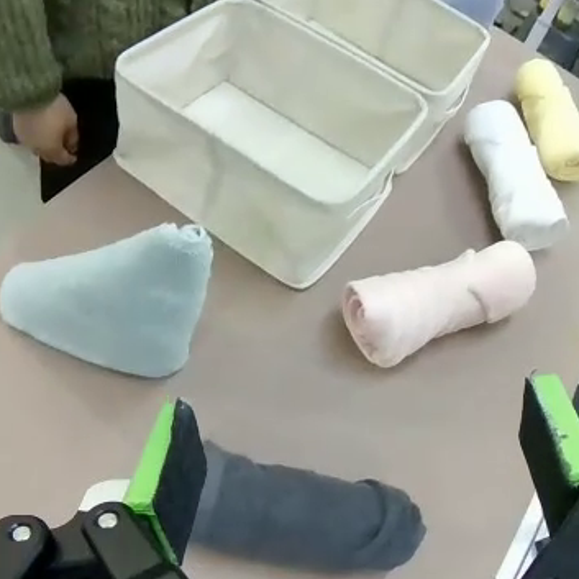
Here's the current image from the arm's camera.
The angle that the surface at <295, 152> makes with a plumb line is 89°.
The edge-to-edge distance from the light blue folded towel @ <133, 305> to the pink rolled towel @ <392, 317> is 15.7 centimetres.
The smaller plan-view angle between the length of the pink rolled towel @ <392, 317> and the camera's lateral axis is 19°.
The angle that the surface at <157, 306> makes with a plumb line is 5°.
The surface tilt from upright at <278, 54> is 1°.
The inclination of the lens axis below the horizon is 57°.
